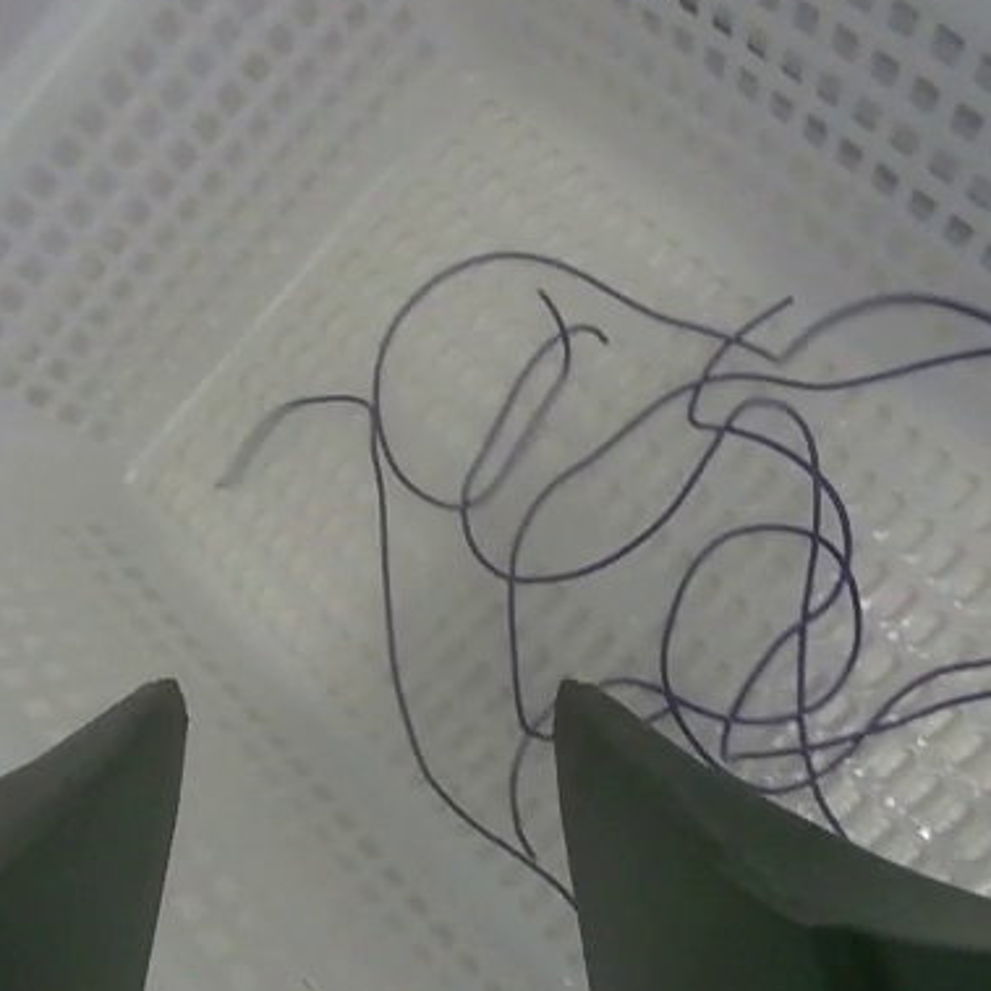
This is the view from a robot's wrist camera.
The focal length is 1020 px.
Determine whether the gripper is lined up with the white basket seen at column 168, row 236 to a tolerance of 2 inches. True or false? False
